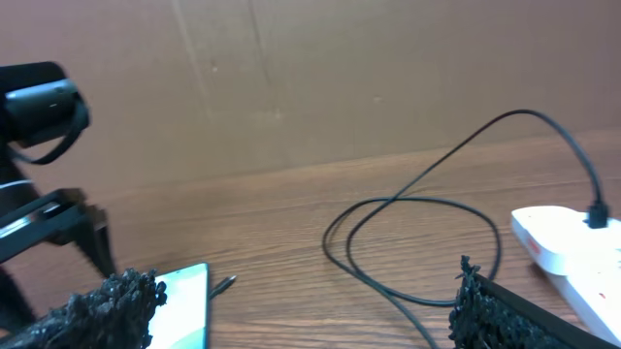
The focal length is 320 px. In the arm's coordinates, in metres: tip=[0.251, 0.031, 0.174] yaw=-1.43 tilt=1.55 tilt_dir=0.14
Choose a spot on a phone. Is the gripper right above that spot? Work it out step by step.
Phone: pixel (179, 321)
Going straight down, the gripper lands: below the image
Error right in the image ≈ -0.173 m
Error up in the image ≈ 0.155 m
Image right, in the arm's axes = (cos(yaw), sin(yaw)) = (cos(-1.43), sin(-1.43)) = (0.140, -0.990)
Image up, in the arm's axes = (-sin(yaw), cos(yaw)) = (0.990, 0.140)
Move = error right × image right + error up × image up = -0.173 × (0.140, -0.990) + 0.155 × (0.990, 0.140) = (0.129, 0.193) m
Target = tip + move = (0.251, 0.031) + (0.129, 0.193) = (0.380, 0.224) m
Length of the move = √(0.129² + 0.193²) = 0.232 m
Lined up (within 0.02 m)? 0.232 ≥ 0.02, so no
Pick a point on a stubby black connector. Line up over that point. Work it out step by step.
Stubby black connector: pixel (598, 208)
Going straight down, the gripper lands: below the image
Error right in the image ≈ 0.234 m
Error up in the image ≈ 0.164 m
Image right, in the arm's axes = (cos(yaw), sin(yaw)) = (cos(-1.43), sin(-1.43)) = (0.140, -0.990)
Image up, in the arm's axes = (-sin(yaw), cos(yaw)) = (0.990, 0.140)
Move = error right × image right + error up × image up = 0.234 × (0.140, -0.990) + 0.164 × (0.990, 0.140) = (0.195, -0.209) m
Target = tip + move = (0.251, 0.031) + (0.195, -0.209) = (0.446, -0.178) m
Length of the move = √(0.195² + (-0.209)²) = 0.286 m
Lined up before the move (within 0.02 m)? 0.286 ≥ 0.02, so no
